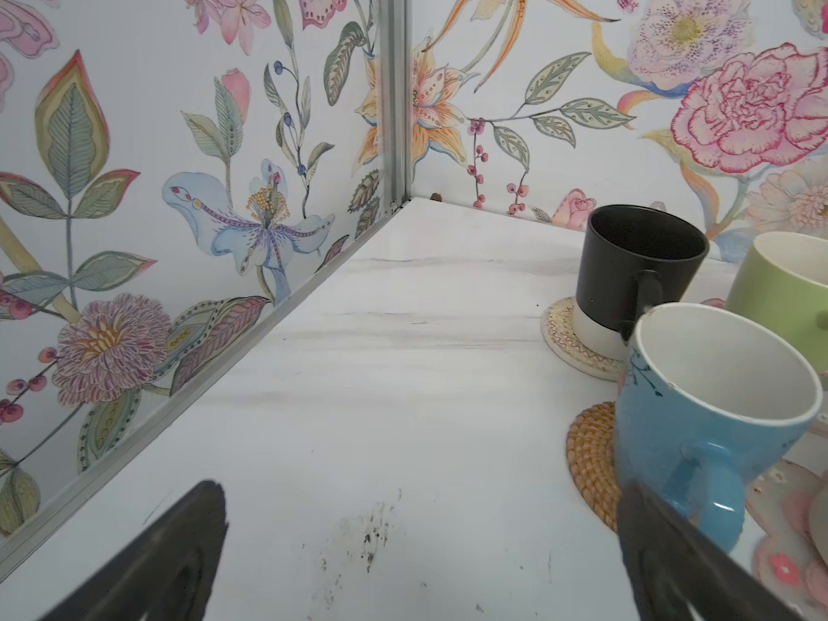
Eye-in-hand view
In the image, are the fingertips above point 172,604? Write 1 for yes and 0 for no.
1.
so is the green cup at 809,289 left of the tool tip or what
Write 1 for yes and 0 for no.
0
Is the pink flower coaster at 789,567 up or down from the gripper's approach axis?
Down.
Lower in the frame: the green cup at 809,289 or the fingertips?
The fingertips.
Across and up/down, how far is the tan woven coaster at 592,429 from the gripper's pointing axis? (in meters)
0.129 meters right / 0.141 meters down.
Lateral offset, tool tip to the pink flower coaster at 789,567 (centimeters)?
21.4 centimeters right.
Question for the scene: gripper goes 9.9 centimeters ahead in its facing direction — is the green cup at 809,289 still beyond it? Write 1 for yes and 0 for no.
1
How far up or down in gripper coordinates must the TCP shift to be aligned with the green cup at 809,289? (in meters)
0.043 meters down.
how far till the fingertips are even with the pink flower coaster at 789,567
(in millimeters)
74 millimeters.
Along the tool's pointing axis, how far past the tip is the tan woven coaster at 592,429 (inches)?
6.2 inches.
